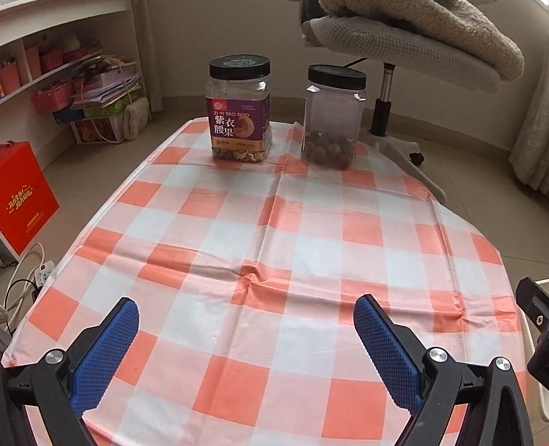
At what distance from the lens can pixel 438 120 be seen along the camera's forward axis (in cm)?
112.3

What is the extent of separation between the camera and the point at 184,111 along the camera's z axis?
1.284 m

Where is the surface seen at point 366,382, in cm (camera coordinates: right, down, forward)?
(8.7, 14.2, 20.1)

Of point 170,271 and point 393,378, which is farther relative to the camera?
point 170,271

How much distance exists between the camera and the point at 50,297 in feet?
0.752

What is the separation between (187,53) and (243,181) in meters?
1.069

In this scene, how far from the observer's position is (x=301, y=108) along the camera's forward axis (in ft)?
4.028

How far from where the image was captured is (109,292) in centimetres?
25.2

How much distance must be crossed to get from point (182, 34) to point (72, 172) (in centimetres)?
82.0

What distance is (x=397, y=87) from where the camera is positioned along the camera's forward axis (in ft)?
3.512

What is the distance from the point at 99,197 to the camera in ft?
2.565

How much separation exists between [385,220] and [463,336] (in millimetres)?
189

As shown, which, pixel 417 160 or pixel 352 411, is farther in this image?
pixel 417 160

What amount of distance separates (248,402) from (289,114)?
127.5 centimetres

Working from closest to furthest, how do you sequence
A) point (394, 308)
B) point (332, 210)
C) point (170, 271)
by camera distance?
point (394, 308)
point (170, 271)
point (332, 210)

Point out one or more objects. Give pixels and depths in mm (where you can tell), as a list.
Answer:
- red box (8,194)
- orange-and-white checked cloth (274,286): 273 mm
- purple-labelled nut jar (239,110): 371 mm

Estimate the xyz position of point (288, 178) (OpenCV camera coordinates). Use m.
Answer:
(0.022, -0.068, 0.405)

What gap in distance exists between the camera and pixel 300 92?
1176mm
